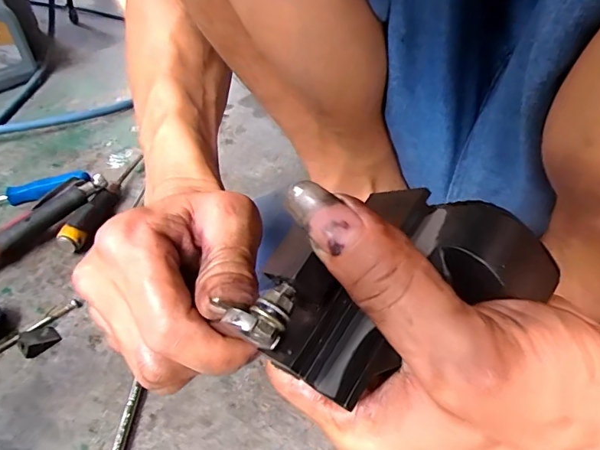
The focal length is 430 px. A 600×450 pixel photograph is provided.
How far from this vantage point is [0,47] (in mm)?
792

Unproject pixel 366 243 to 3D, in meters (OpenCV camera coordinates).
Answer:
(0.019, 0.005, 0.126)

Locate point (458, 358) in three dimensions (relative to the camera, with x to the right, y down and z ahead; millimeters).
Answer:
(42, 35, 114)

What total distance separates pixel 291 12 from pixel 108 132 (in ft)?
1.90

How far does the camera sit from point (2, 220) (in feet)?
1.73

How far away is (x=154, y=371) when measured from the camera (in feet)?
0.55

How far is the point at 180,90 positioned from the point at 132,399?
23.7 cm

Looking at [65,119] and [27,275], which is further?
[65,119]

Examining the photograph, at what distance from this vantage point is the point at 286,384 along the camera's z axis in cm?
16.2

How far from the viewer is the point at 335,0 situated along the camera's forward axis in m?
0.19

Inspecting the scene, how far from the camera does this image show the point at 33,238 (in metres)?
0.47

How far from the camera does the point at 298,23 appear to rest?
7.46 inches

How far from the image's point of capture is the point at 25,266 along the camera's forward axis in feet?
1.48

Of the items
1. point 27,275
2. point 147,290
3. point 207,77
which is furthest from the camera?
point 27,275

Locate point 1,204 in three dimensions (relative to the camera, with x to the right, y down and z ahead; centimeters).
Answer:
(-38.2, -2.6, 53.6)

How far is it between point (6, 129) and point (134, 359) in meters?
0.69

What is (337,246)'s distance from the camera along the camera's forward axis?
128 mm

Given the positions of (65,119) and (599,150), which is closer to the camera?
(599,150)

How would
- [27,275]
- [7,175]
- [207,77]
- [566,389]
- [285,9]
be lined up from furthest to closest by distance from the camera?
[7,175], [27,275], [207,77], [285,9], [566,389]

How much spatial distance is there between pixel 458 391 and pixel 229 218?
109 millimetres

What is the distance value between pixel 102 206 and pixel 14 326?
16.5 centimetres

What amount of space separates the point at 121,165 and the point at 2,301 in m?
0.24

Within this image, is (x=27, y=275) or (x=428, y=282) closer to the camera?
(x=428, y=282)
